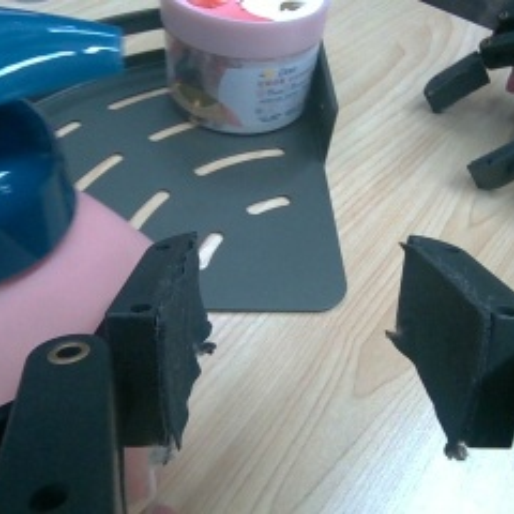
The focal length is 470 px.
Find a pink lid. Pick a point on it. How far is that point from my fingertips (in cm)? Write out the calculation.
Where the fingertips would meet: at (299, 288), depth ≈ 11.4 cm
Pink lid: at (245, 28), depth ≈ 23.3 cm
Forward = object depth - fingertip depth = 23.3 - 11.4 = 11.9 cm
Right of the fingertips ≈ -1.7 cm
Down from the fingertips ≈ -12.2 cm
Straight-line distance = sqrt(forward^2 + right^2 + down^2) = sqrt(11.9^2 + (-1.7)^2 + (-12.2)^2) = 17.1 cm
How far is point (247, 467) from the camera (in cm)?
17.2
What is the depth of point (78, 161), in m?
0.26
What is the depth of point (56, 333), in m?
0.08
